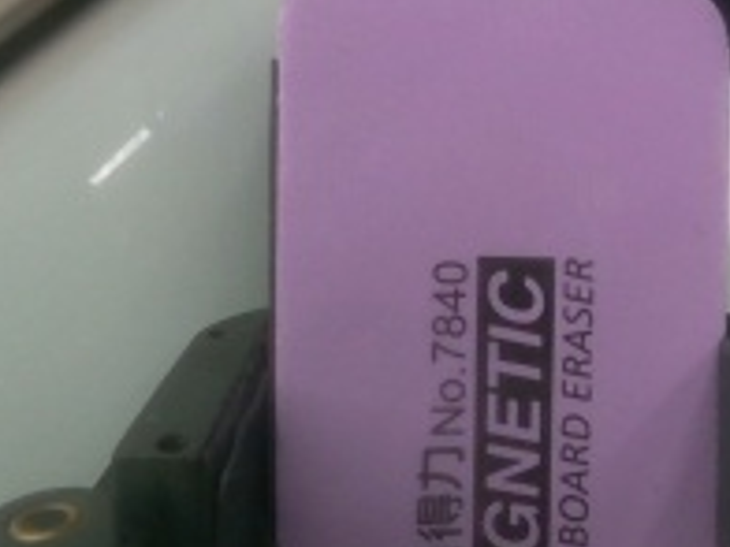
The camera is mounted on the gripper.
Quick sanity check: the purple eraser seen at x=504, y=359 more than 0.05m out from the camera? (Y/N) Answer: Y
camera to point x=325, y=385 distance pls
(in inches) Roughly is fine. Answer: 3
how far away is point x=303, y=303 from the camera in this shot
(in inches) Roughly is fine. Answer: 3
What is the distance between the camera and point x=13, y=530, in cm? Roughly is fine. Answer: 6
